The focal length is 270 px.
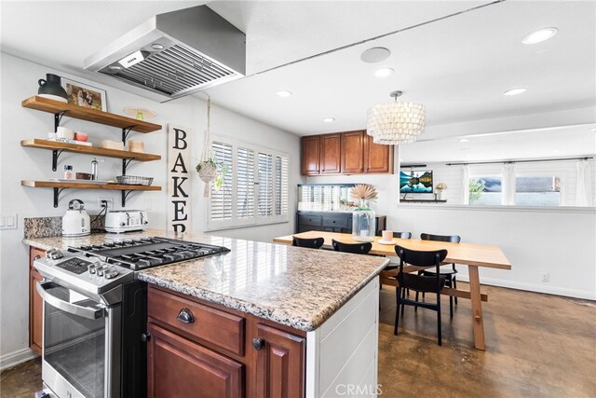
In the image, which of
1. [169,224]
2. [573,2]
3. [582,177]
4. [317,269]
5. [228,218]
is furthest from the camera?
[582,177]

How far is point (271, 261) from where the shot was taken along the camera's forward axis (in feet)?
4.62

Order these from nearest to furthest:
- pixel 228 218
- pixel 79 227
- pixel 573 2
pixel 573 2 < pixel 79 227 < pixel 228 218

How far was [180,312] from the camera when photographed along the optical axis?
105cm

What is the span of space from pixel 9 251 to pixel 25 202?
364 mm

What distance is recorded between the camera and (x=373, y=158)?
4.36 meters

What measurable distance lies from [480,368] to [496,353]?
33 centimetres

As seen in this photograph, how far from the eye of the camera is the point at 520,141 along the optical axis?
12.9 feet

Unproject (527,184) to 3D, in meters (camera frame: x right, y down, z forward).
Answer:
(3.90, -0.25, 4.57)

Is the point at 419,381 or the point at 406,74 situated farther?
the point at 406,74

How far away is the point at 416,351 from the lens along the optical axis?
2230 mm

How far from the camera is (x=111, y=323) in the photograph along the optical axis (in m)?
1.09

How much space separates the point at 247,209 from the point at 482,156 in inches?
159

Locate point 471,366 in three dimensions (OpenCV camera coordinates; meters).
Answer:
(1.31, 1.26, 2.03)

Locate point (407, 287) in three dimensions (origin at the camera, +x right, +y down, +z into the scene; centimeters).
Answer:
(103, 83, 253)

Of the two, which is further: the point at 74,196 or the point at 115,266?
the point at 74,196

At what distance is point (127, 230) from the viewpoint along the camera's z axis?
231cm

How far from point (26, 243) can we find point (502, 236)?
5.29 metres

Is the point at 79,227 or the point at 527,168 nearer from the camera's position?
the point at 79,227

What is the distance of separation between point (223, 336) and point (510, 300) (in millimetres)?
3879

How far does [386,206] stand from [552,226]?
214 centimetres

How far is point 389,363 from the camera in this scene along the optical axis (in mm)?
2078

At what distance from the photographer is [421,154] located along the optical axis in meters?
4.50
